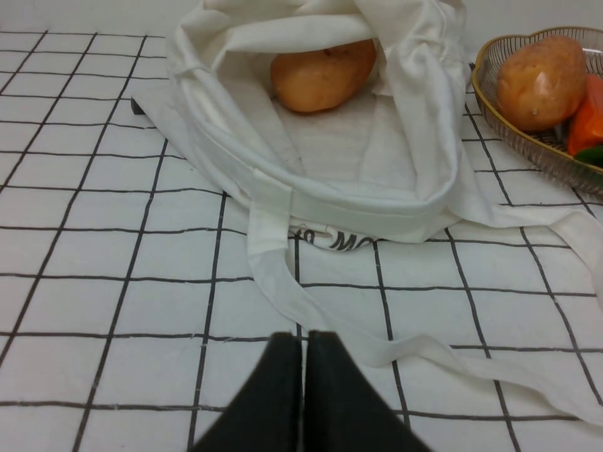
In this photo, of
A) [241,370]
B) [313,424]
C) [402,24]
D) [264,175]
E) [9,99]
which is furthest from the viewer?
[9,99]

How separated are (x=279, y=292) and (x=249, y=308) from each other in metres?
0.019

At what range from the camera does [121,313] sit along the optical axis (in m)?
0.291

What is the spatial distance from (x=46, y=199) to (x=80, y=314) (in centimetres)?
10.3

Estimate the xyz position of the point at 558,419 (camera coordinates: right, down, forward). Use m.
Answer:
(0.117, 0.088, 0.261)

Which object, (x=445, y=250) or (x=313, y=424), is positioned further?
(x=445, y=250)

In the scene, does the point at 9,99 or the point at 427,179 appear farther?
the point at 9,99

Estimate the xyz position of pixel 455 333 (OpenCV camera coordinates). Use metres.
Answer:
(0.080, 0.056, 0.294)

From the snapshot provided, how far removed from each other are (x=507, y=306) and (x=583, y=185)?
0.380 ft

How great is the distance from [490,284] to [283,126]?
18.8 centimetres

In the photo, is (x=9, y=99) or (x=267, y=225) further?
(x=9, y=99)

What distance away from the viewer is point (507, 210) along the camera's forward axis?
36.2 cm

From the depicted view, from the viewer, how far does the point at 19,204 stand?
0.350 metres

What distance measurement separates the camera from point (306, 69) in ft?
1.353

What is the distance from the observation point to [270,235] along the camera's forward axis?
0.330m

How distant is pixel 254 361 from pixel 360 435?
202 mm

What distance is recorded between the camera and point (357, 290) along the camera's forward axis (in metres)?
0.313

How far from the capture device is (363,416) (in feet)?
0.270

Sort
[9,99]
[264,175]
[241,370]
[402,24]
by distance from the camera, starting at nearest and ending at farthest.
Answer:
[241,370] < [264,175] < [402,24] < [9,99]

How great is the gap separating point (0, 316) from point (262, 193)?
14.9 centimetres

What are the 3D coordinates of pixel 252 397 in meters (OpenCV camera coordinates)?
(-0.008, 0.027, 0.087)

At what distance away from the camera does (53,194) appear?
0.359 meters

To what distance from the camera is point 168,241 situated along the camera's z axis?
0.334m
